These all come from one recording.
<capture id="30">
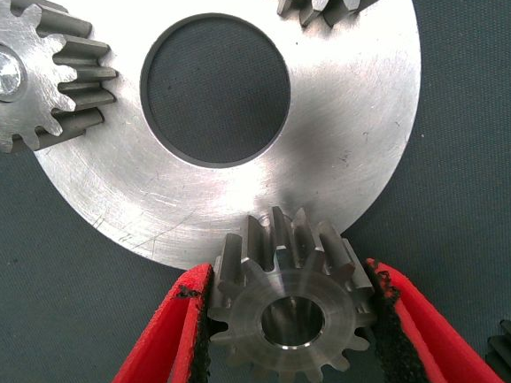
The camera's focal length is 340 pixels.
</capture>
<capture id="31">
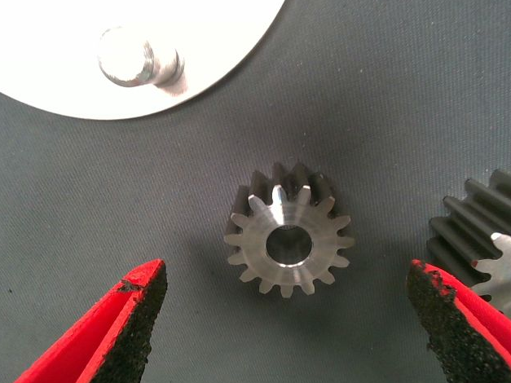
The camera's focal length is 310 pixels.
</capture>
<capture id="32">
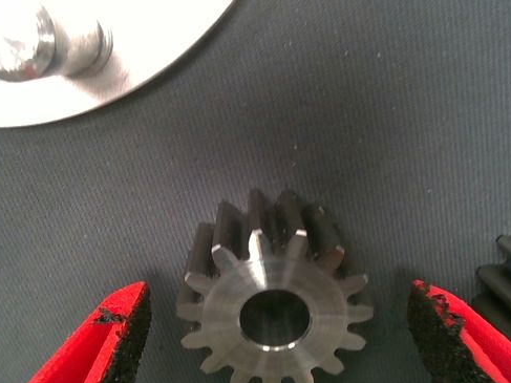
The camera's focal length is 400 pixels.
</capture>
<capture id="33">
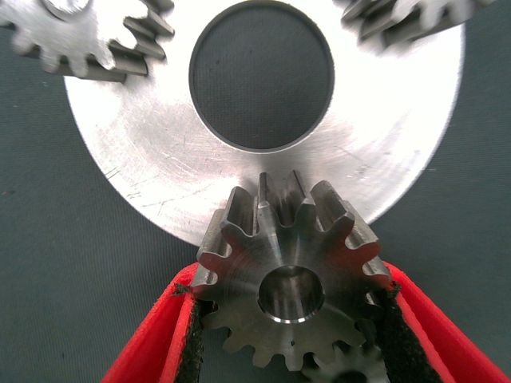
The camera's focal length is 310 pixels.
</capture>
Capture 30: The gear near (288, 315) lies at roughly 9 cm from the camera.
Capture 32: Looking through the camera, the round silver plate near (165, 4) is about 8 cm away.
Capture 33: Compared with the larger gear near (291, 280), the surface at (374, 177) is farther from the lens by 4 cm.
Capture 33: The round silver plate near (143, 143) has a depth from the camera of 11 cm.
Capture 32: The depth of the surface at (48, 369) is 6 cm.
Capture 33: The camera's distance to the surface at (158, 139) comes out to 11 cm.
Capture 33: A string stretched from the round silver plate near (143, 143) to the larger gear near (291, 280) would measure 7 cm.
